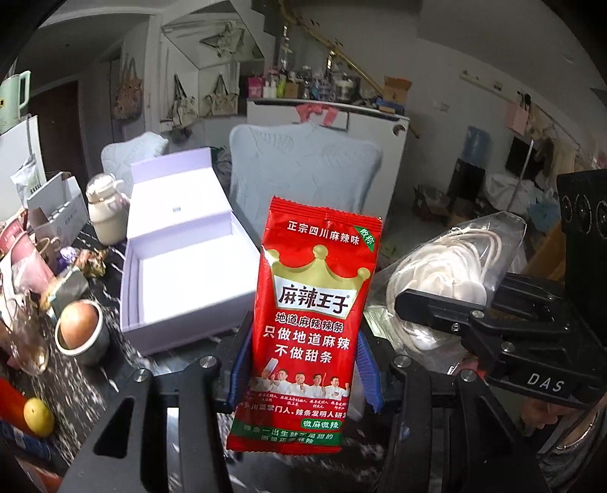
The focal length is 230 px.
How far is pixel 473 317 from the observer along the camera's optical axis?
86 millimetres

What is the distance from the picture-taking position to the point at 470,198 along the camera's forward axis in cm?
198.6

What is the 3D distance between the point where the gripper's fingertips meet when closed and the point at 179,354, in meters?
0.23

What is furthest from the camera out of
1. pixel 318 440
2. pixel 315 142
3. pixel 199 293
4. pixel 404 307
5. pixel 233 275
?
pixel 315 142

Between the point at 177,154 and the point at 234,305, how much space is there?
0.46 metres

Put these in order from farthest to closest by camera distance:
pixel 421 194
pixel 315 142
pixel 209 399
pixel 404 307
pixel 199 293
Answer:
pixel 421 194, pixel 315 142, pixel 199 293, pixel 404 307, pixel 209 399

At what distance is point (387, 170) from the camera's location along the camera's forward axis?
1423 mm

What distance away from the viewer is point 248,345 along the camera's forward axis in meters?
0.09

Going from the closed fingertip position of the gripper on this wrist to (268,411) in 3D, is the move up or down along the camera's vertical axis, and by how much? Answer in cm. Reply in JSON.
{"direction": "down", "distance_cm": 3.4}

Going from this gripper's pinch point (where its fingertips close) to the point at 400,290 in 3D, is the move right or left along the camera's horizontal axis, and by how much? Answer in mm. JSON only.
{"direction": "right", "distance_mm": 55}

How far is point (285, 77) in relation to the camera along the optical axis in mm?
1377

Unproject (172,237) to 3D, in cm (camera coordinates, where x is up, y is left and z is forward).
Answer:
(3.7, 25.2, 40.0)

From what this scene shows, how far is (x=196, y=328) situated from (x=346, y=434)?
225 mm

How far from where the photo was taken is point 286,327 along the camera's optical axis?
9.8cm

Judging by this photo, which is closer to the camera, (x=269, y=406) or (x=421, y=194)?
(x=269, y=406)

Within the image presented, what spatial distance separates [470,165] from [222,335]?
260.2 centimetres

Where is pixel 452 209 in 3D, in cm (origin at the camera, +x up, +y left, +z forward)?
(50.1, -158.0, 206.1)

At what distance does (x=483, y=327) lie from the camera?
79 millimetres

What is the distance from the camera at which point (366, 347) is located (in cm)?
9.0

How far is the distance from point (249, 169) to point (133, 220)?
37.1 cm

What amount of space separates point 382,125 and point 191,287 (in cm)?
145.1

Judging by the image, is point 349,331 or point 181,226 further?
point 181,226

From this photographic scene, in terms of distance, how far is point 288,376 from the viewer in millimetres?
92

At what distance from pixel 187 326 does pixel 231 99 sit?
8.676 feet

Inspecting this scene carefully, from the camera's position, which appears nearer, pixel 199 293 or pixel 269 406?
pixel 269 406

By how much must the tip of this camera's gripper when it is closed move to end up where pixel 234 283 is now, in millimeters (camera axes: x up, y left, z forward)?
(-9, 110, 235)

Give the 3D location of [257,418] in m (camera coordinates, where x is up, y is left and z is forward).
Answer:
(-0.072, 0.020, 0.084)
